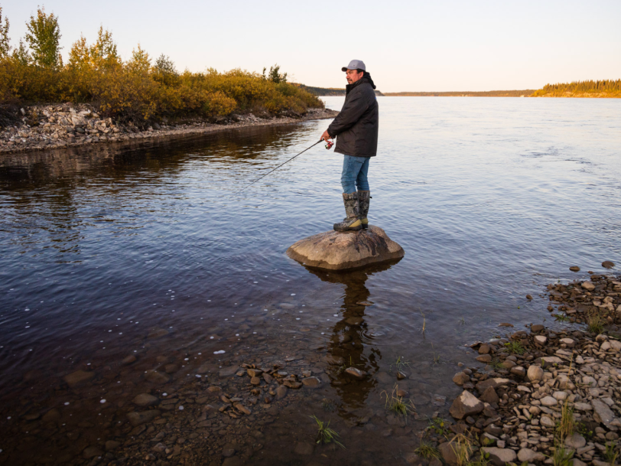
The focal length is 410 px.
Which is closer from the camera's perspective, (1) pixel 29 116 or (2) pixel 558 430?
(2) pixel 558 430

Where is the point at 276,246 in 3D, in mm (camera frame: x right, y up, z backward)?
(-822, -312, -9805)

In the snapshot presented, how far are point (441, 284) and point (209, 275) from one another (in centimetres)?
445

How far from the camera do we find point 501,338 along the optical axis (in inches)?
230

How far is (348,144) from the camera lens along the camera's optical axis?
27.6ft

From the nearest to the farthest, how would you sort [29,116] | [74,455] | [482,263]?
1. [74,455]
2. [482,263]
3. [29,116]

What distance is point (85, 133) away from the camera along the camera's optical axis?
111ft

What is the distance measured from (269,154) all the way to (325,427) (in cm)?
2412

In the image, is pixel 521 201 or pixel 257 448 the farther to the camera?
pixel 521 201

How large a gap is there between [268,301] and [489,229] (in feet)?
23.3

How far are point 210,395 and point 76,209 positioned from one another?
10.8 m

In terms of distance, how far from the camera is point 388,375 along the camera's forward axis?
16.6 ft

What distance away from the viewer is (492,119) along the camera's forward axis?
61206mm

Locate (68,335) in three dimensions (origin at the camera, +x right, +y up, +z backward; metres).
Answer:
(-3.49, -1.48, -5.82)

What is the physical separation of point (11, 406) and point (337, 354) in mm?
3792

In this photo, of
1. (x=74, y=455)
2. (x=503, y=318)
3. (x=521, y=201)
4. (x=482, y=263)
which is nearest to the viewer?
(x=74, y=455)

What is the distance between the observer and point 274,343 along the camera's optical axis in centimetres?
573

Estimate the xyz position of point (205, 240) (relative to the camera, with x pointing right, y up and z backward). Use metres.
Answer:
(-2.61, -0.19, -10.06)

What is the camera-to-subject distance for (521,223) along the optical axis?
459 inches

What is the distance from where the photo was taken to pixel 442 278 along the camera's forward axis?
802 centimetres

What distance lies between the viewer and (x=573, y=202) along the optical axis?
14.1 m

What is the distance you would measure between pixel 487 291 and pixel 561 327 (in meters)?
1.44

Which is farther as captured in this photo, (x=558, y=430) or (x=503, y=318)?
(x=503, y=318)
